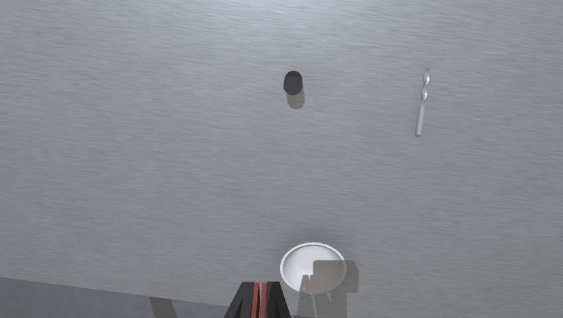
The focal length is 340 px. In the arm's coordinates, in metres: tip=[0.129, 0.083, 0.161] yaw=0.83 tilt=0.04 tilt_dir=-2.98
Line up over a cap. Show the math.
Cap: pixel (293, 83)
Going straight down, the gripper lands at: (286, 100)
Gap right in the picture: about 0.007 m
Gap up in the picture: about 0.024 m
Picture right, in the arm's axes = (cos(yaw), sin(yaw)) = (cos(0.83), sin(0.83)) = (0.675, 0.738)
Picture up, in the arm's axes = (-sin(yaw), cos(yaw)) = (-0.738, 0.675)
Move = gap right * picture right + gap up * picture up = 0.007 * (0.675, 0.738) + 0.024 * (-0.738, 0.675) = (-0.013, 0.021) m
Goal = tip + move = (0.129, 0.083) + (-0.013, 0.021) = (0.116, 0.104) m
Length of the move = sqrt((-0.013)^2 + 0.021^2) = 0.025 m
Lined up to begin with (within 0.02 m)? 0.025 >= 0.02, so no
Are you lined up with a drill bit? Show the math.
Drill bit: pixel (423, 103)
Going straight down, the gripper lands at: (286, 100)
Gap right in the picture: about 0.133 m
Gap up in the picture: about -0.003 m
Picture right, in the arm's axes = (cos(yaw), sin(yaw)) = (cos(0.83), sin(0.83)) = (0.675, 0.738)
Picture up, in the arm's axes = (-sin(yaw), cos(yaw)) = (-0.738, 0.675)
Move = gap right * picture right + gap up * picture up = 0.133 * (0.675, 0.738) + (-0.003) * (-0.738, 0.675) = (0.092, 0.096) m
Goal = tip + move = (0.129, 0.083) + (0.092, 0.096) = (0.221, 0.179) m
Length of the move = sqrt(0.092^2 + 0.096^2) = 0.133 m
Lined up (within 0.02 m)? 0.133 >= 0.02, so no
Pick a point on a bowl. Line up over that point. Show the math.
Bowl: pixel (313, 267)
Going straight down, the gripper lands at: (286, 100)
Gap right in the picture: about 0.029 m
Gap up in the picture: about -0.211 m
Picture right, in the arm's axes = (cos(yaw), sin(yaw)) = (cos(0.83), sin(0.83)) = (0.675, 0.738)
Picture up, in the arm's axes = (-sin(yaw), cos(yaw)) = (-0.738, 0.675)
Move = gap right * picture right + gap up * picture up = 0.029 * (0.675, 0.738) + (-0.211) * (-0.738, 0.675) = (0.175, -0.121) m
Goal = tip + move = (0.129, 0.083) + (0.175, -0.121) = (0.304, -0.038) m
Length of the move = sqrt(0.175^2 + (-0.121)^2) = 0.213 m
Lined up to begin with (within 0.02 m)? 0.213 >= 0.02, so no
